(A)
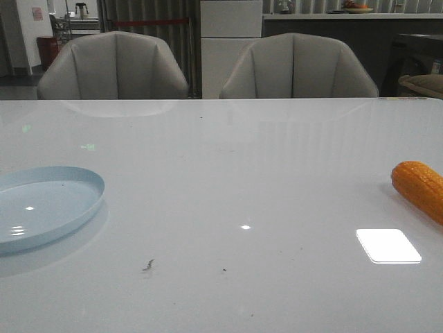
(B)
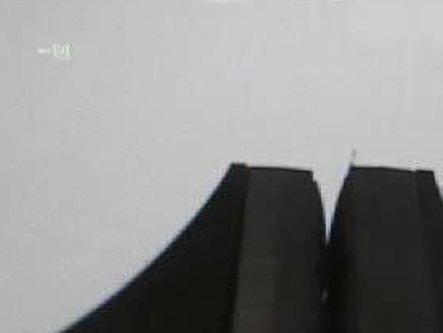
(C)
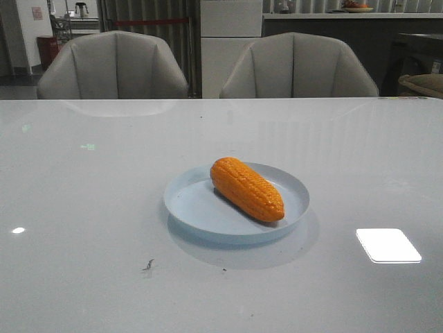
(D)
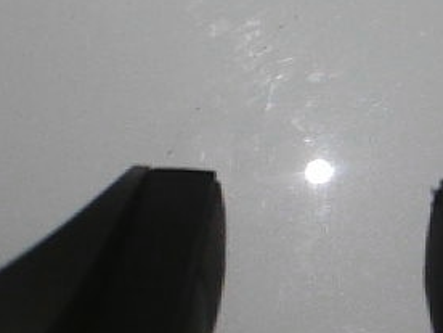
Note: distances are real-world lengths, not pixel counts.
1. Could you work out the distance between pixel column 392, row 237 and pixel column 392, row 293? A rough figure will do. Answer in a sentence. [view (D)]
That's roughly 3 cm.
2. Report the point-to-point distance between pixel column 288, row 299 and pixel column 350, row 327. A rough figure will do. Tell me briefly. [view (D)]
Estimated: 3 cm.
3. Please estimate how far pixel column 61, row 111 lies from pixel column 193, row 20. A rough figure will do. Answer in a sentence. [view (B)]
I get 20 cm.
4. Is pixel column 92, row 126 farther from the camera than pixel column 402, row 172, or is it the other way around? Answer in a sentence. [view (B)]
I think pixel column 92, row 126.
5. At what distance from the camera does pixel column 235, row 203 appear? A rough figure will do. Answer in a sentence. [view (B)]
Pixel column 235, row 203 sits about 11 cm away.
